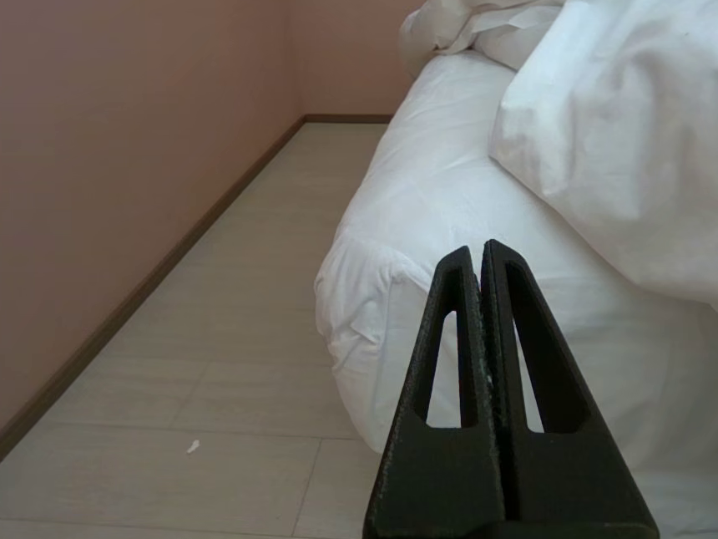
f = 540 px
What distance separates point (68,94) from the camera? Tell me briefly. The z-distance from the camera to point (68,94) is 1.21 metres.
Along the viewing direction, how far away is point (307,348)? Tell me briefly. Point (307,348) sits 1.24 metres from the camera.
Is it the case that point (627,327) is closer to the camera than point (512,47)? yes
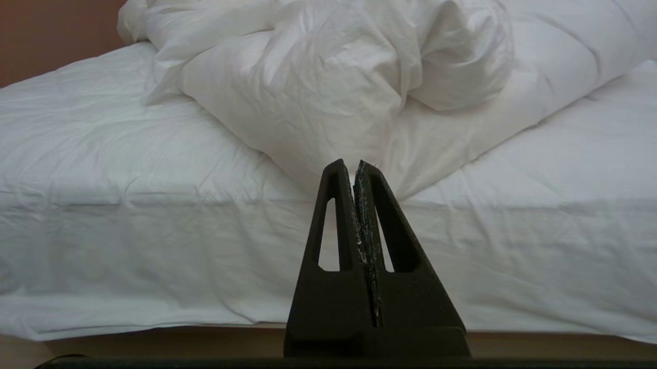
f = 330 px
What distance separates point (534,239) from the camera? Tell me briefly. The z-distance from the camera to point (534,239) is 0.42 metres.
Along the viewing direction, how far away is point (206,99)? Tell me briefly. Point (206,99) sits 0.49 metres from the camera.
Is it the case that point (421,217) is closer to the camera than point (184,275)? yes
